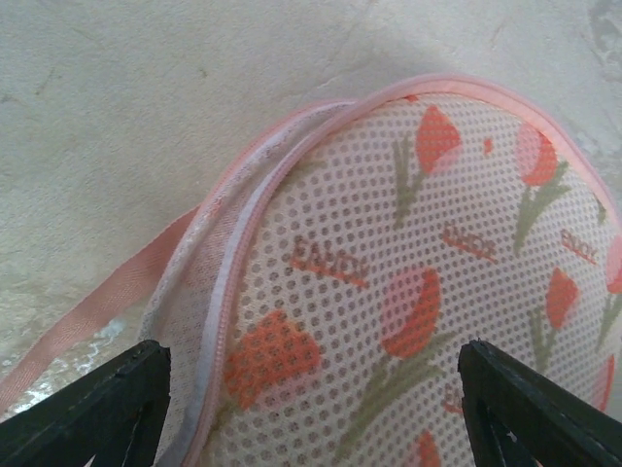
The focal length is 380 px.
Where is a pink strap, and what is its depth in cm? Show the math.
Location: (134, 279)
Edge pixels: (88, 296), (109, 321)
Apparent span = √((109 − 88)² + (321 − 296)²) = 33 px
Physical span ≈ 1.2 cm
Distance = focal length × physical span ÷ apparent span = 380 × 1.2 ÷ 33 = 13.8 cm
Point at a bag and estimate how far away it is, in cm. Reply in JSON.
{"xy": [422, 218], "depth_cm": 12.5}
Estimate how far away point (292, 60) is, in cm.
17.0
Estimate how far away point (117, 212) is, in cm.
14.0
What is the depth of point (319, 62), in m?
0.17
